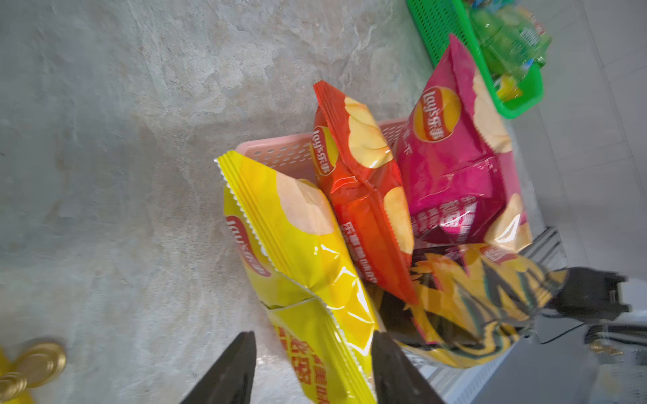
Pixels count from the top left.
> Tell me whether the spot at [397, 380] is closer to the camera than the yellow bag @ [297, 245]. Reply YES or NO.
YES.
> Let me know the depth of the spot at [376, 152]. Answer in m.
About 0.185 meters from the camera.
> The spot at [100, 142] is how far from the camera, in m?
Approximately 0.232 meters.
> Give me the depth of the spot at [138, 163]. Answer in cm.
The camera is 24.3 centimeters from the spot at [138, 163].
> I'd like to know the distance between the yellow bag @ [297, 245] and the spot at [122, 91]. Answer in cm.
Somewhere around 27.7 centimeters.
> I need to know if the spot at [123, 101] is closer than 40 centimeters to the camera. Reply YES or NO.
YES.
